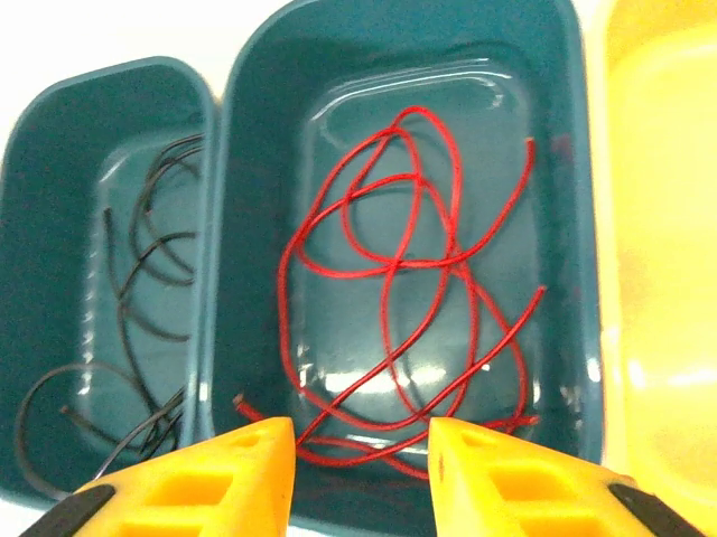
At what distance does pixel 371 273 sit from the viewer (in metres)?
0.236

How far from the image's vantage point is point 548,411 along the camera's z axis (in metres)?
0.203

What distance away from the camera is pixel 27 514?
0.313 meters

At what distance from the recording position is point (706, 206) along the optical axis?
198 millimetres

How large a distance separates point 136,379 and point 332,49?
24.2 cm

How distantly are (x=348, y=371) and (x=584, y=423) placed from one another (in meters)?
0.125

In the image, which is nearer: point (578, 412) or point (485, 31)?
point (578, 412)

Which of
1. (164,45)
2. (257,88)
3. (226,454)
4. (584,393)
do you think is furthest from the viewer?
(164,45)

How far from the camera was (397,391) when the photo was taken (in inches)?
9.18

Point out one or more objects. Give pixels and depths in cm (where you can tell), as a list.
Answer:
- red cable [403,269]
- orange bin [661,224]: 20.3 cm

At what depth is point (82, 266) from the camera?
0.313 m

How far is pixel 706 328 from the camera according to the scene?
19.2cm

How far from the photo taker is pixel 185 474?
0.230ft

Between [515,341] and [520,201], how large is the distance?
71 millimetres

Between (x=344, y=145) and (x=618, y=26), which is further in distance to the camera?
(x=344, y=145)

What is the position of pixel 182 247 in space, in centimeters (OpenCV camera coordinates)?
(-11.9, -1.7, 29.6)

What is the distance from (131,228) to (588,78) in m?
0.291

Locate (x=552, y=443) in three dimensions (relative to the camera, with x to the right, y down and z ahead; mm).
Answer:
(86, 76, 195)
